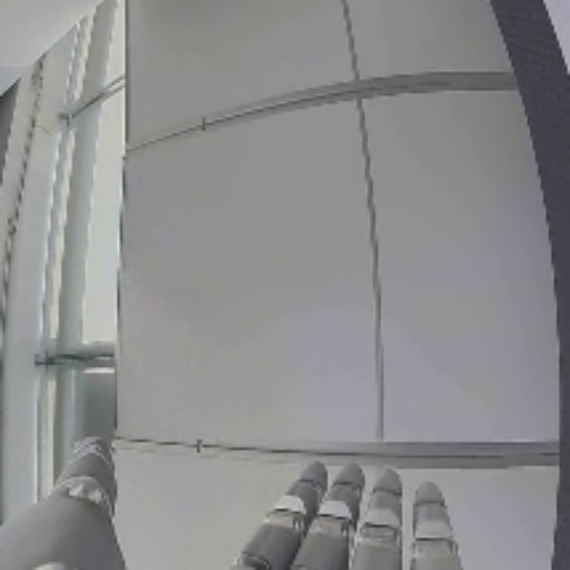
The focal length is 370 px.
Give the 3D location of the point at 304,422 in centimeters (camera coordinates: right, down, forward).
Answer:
(6.1, 30.3, 98.0)

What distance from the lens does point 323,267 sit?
104.3 centimetres

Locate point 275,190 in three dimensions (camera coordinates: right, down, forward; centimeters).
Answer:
(-2.5, -23.4, 112.1)

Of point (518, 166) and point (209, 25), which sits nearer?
point (518, 166)

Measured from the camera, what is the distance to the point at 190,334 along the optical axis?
43.91 inches

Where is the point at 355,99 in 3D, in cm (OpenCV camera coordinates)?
(22.7, -46.2, 110.1)

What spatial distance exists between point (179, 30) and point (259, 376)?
3.651 ft

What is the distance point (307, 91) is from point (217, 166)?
0.35 metres

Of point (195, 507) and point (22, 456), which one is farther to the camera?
point (22, 456)

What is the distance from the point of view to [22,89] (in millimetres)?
1531

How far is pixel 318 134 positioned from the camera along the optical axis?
1.11 metres

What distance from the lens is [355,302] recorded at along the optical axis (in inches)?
39.56

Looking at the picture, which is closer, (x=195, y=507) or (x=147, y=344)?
(x=195, y=507)

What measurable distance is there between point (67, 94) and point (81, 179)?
0.60m

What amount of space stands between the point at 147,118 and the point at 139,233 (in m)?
0.37

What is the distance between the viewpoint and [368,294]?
3.273 feet

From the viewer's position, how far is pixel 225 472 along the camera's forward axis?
96.4 cm

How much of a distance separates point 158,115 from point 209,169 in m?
0.31

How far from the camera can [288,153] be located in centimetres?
113.1

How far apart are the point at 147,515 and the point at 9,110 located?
1717 millimetres

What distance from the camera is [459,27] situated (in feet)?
3.43
